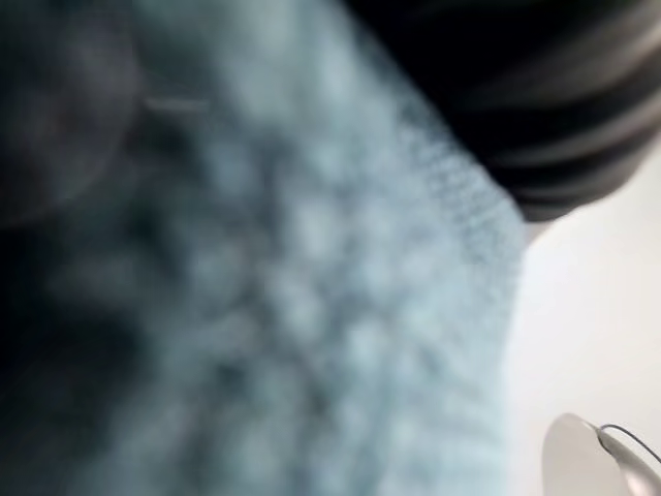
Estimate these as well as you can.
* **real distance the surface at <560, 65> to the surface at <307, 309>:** 71 mm
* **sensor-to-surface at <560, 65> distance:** 63 mm
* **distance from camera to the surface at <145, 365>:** 46 mm
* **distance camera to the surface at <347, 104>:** 67 mm
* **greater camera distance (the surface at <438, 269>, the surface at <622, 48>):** the surface at <438, 269>
